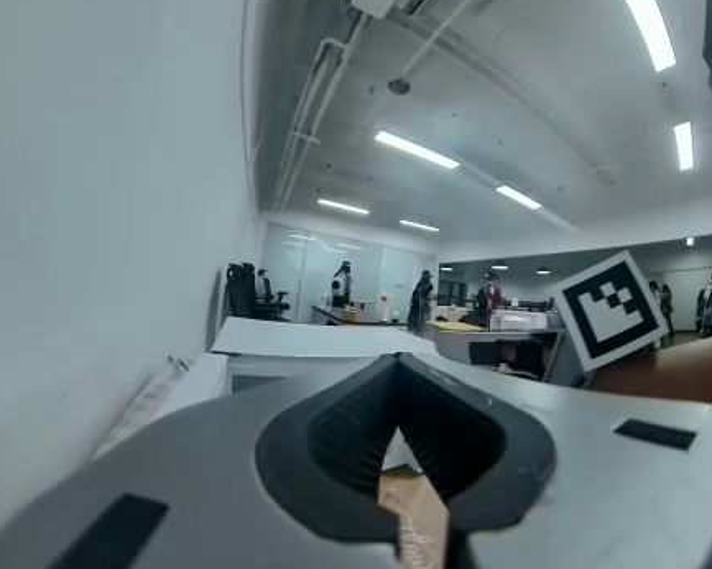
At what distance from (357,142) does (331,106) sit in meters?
0.997

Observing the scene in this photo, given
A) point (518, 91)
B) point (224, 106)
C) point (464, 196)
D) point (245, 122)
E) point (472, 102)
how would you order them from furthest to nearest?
point (464, 196), point (472, 102), point (518, 91), point (245, 122), point (224, 106)

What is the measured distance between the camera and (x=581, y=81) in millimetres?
1381

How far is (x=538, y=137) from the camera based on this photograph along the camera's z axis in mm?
2625

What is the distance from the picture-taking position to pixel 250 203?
3.493 m

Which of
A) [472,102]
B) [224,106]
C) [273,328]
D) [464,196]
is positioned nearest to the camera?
[273,328]

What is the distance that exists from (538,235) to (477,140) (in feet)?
10.835

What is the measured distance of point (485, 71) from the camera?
66.20 inches

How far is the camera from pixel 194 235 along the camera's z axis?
3.951 ft

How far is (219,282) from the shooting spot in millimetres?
2243

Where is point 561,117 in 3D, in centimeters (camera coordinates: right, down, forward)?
(253.6, -199.8, 199.2)

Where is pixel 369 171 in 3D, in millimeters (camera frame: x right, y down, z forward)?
(252, -2472, 5081)

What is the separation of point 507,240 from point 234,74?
6081 millimetres

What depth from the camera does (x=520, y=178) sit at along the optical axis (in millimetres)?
3863

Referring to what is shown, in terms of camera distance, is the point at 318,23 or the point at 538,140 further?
the point at 538,140

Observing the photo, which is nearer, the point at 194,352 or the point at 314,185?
the point at 194,352

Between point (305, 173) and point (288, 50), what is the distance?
11.789 ft

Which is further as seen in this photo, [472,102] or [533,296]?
[533,296]

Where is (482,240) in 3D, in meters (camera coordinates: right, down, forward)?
(3.032, -0.983, 5.402)

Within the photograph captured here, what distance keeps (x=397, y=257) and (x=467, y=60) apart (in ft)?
14.622

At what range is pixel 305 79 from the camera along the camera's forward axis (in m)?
2.398

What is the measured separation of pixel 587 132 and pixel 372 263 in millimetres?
4797

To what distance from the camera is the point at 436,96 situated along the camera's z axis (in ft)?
8.007
